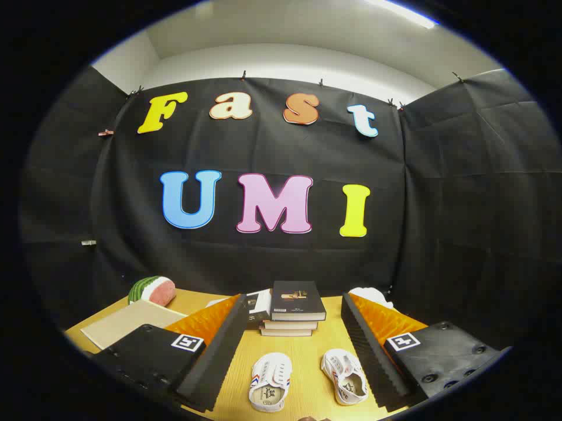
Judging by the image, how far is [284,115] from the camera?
917mm

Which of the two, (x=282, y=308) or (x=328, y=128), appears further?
(x=328, y=128)

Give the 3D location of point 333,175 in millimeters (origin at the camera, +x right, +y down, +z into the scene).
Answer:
(267, -210, 940)

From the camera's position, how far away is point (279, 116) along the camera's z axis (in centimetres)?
91.4

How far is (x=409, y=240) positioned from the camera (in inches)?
37.25

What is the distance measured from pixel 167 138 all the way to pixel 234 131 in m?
0.385

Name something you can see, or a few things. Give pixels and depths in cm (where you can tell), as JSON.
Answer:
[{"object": "flat beige board", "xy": [130, 321]}, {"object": "watermelon-slice toy", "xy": [152, 290], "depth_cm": 51.3}, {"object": "wooden table", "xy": [305, 345], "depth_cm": 42.0}]

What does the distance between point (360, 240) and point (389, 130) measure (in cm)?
84.2

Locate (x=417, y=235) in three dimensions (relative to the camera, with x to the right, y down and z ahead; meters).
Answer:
(0.783, 0.162, 0.895)

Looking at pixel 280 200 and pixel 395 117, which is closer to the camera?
pixel 280 200

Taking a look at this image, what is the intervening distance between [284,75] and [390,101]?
0.790 m

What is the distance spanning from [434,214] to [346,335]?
0.847 metres

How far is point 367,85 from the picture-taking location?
1016 millimetres

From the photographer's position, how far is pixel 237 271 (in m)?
0.870

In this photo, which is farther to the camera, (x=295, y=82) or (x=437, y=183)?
(x=295, y=82)

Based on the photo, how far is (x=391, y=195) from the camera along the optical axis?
0.983 meters

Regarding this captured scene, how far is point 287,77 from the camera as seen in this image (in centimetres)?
93.6

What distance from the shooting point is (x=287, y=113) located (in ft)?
3.013
